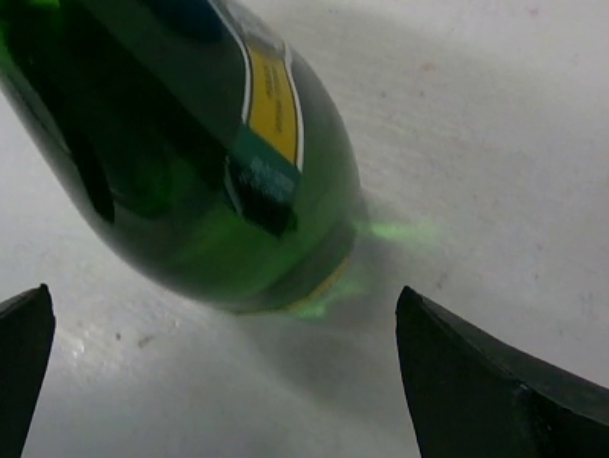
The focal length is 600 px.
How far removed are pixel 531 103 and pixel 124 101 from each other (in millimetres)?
167

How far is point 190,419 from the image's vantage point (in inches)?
8.31

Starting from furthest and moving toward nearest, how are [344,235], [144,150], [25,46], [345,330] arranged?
1. [345,330]
2. [344,235]
3. [144,150]
4. [25,46]

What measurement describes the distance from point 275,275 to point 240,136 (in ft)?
0.157

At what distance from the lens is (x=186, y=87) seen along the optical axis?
3.72 inches

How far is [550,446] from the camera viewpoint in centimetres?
7.7

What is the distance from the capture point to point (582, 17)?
0.220 metres

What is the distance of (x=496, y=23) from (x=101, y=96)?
0.179 m

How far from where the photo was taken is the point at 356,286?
21.2 cm

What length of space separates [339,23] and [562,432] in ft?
0.636

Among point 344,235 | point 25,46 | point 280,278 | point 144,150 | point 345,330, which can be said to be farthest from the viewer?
point 345,330

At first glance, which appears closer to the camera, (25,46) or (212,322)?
(25,46)

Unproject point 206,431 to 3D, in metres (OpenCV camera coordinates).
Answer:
(-0.035, 0.072, 0.209)

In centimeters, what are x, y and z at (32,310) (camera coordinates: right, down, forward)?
(-6.2, 1.9, 13.2)

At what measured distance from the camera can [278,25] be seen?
0.242 m

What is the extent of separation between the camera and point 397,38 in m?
0.231

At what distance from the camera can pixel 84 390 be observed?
220mm

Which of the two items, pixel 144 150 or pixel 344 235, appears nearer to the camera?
pixel 144 150

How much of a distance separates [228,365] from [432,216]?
8.9cm

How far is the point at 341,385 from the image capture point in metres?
0.205

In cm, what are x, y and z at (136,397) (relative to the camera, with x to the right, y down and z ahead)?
(-6.2, 6.3, 21.6)

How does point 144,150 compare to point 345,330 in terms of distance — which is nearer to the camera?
point 144,150

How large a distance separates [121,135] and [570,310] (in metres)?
0.159
